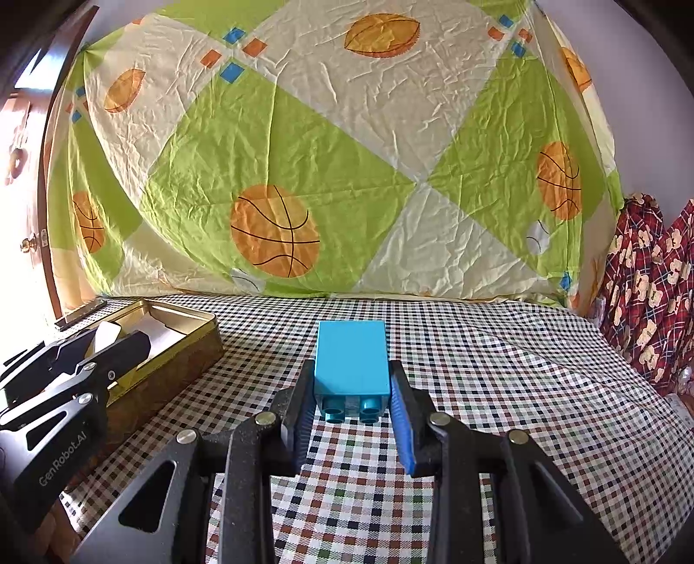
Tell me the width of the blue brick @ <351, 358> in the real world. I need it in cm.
3.2 cm

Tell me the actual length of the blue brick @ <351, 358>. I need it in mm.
45 mm

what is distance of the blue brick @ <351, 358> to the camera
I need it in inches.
4.4 in

